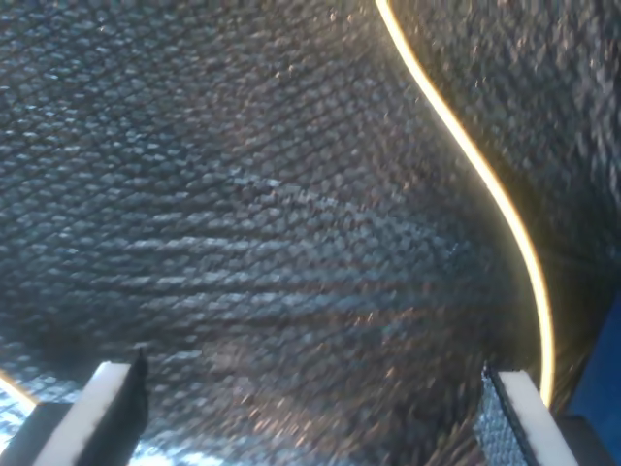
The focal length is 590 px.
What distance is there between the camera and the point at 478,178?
14.68 inches

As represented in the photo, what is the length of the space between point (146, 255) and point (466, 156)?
0.210 meters

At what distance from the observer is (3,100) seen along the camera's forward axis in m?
0.363

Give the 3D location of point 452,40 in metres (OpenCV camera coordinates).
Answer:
(0.082, -0.116, 0.362)

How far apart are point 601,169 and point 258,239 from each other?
0.720 feet

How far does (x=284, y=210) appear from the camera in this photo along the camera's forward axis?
0.371 metres

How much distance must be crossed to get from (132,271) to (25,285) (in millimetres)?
67

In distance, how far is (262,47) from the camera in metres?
0.362

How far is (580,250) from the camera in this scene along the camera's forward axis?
379 millimetres

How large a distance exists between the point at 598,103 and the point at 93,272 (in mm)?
330

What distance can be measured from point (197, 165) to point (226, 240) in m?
0.050

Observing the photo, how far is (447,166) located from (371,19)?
0.332ft

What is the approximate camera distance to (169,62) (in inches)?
14.26

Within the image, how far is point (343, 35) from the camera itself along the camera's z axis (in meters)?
0.362

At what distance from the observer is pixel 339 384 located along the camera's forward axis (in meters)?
0.382

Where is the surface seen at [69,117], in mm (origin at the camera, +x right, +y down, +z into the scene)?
(-152, -69, 364)

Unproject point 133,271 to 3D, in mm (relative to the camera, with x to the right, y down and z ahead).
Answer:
(-116, 26, 373)

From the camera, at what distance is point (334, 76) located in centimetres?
36.5
